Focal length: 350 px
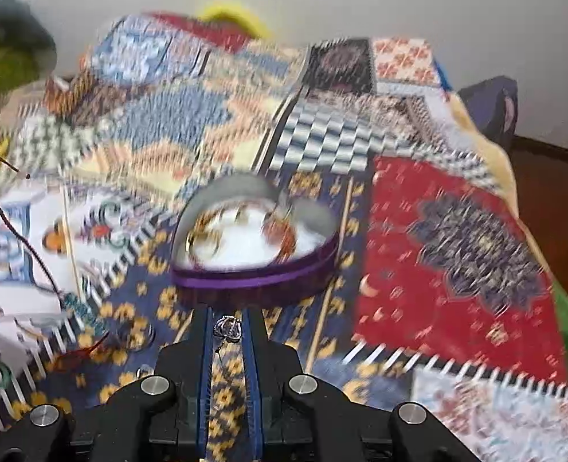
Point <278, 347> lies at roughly 9 centimeters from the camera.
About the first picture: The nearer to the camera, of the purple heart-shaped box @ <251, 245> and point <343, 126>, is the purple heart-shaped box @ <251, 245>.
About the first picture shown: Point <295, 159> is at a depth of 31 centimeters.
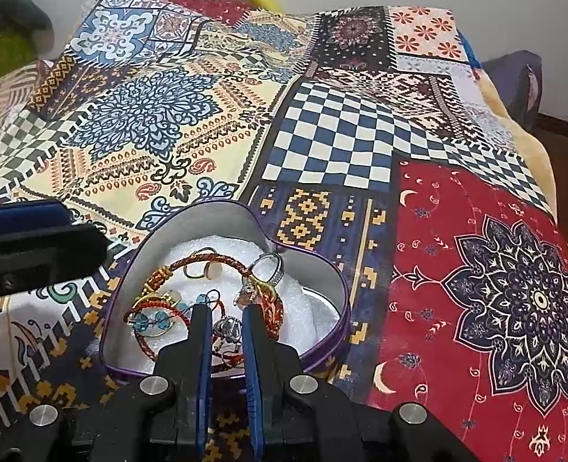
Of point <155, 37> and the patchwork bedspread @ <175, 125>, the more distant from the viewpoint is point <155, 37>.
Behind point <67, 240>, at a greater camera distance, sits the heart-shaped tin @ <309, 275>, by 5 centimeters.
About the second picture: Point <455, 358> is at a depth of 14 centimeters.
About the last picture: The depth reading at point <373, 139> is 25 centimeters.
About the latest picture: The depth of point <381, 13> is 55 centimeters.
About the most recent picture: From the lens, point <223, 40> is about 47 centimeters away.
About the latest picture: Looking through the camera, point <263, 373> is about 8 centimeters away.
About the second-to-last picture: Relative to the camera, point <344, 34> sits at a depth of 126 centimeters.
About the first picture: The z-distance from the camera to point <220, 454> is 13 centimeters.
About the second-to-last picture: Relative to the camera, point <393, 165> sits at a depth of 30 centimeters.
